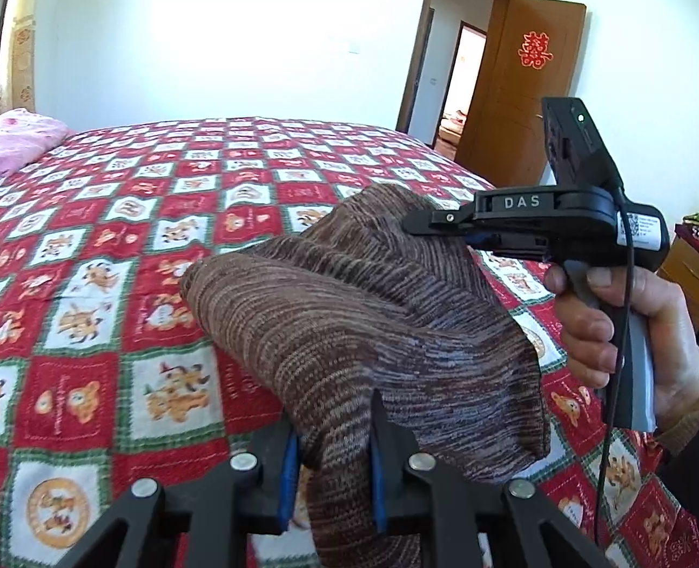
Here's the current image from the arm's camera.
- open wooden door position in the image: (x=521, y=87)
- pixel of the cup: Not in view.
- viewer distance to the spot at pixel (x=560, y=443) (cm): 22
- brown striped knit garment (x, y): (x=343, y=325)
